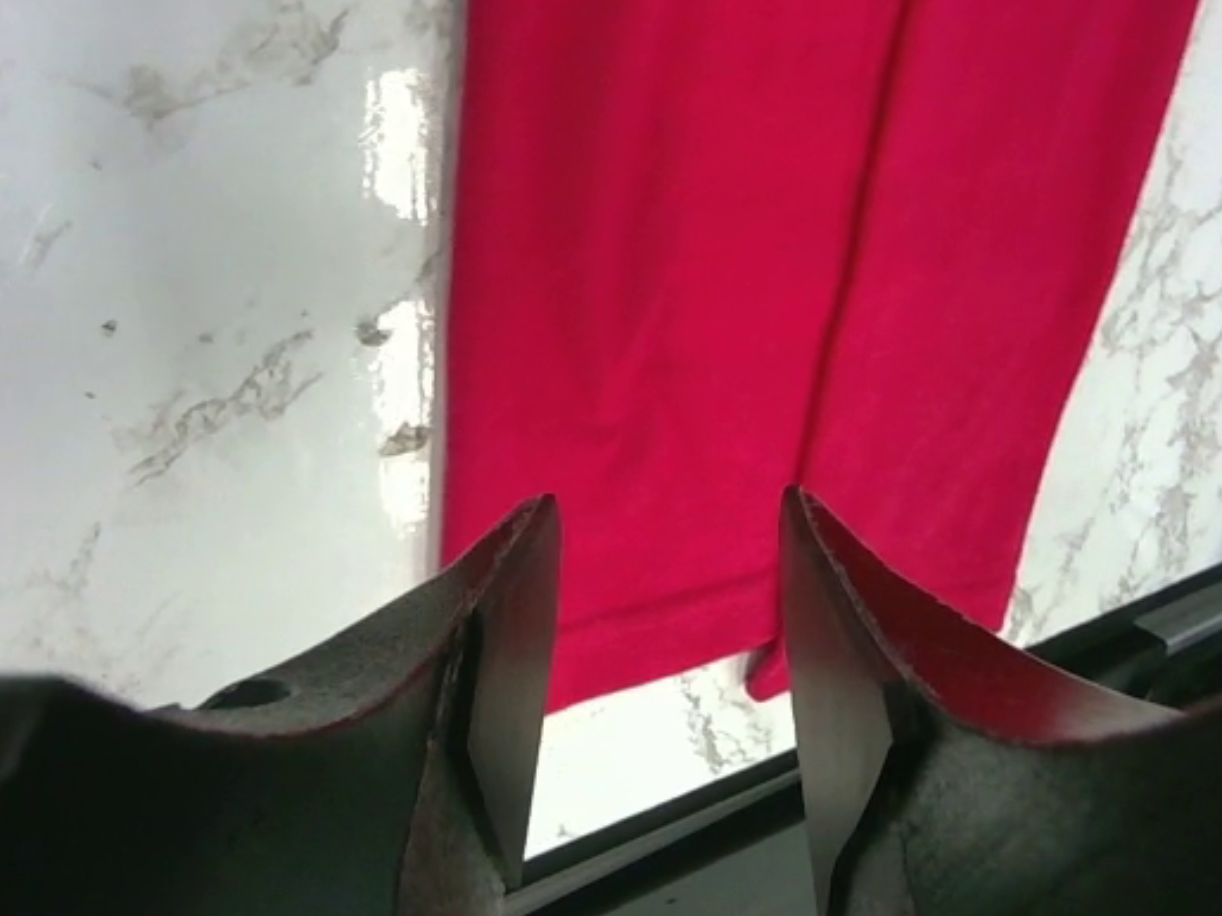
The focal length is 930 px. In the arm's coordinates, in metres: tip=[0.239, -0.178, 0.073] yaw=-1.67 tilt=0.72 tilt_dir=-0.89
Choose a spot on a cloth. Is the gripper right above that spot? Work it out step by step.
Cloth: at (817, 91)
Where the gripper would land: (513, 395)
Error right in the image ≈ 0.079 m
Error up in the image ≈ 0.058 m
Image right, in the arm's axes = (cos(yaw), sin(yaw)) = (cos(-1.67), sin(-1.67)) = (-0.099, -0.995)
Image up, in the arm's axes = (-sin(yaw), cos(yaw)) = (0.995, -0.099)
Move = error right * image right + error up * image up = 0.079 * (-0.099, -0.995) + 0.058 * (0.995, -0.099) = (0.050, -0.084) m
New position = tip + move = (0.239, -0.178) + (0.050, -0.084) = (0.289, -0.262) m
Distance to move = sqrt(0.050^2 + (-0.084)^2) = 0.098 m
Lined up (within 0.02 m)? 0.098 >= 0.02, so no
